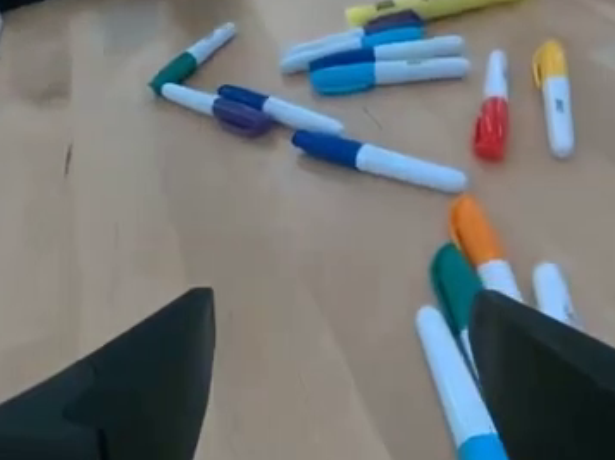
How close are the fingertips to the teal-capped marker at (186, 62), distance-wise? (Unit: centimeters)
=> About 28.9cm
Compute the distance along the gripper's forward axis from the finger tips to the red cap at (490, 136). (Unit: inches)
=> About 6.2in
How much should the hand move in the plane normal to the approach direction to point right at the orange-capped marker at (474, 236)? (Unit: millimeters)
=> 58mm to the right; 23mm down
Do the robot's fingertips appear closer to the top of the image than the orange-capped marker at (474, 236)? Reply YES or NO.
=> NO
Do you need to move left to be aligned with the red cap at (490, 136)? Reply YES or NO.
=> NO
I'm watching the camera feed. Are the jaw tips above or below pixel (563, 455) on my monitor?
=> Above
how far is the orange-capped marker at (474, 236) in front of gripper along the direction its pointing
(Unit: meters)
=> About 0.102m
